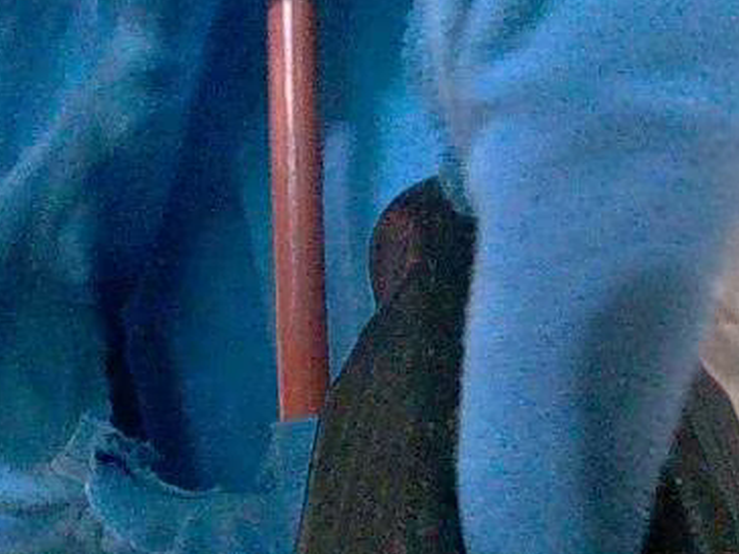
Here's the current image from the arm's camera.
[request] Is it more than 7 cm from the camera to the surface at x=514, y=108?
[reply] no
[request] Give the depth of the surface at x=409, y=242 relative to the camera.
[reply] Around 8.2 cm.
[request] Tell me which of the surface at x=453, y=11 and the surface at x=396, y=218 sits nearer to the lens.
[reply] The surface at x=453, y=11 is nearer.
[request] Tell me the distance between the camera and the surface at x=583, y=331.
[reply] Roughly 5.6 cm from the viewpoint.
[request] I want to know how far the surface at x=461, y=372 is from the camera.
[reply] Approximately 6.6 cm.
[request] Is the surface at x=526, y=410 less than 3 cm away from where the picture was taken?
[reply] no
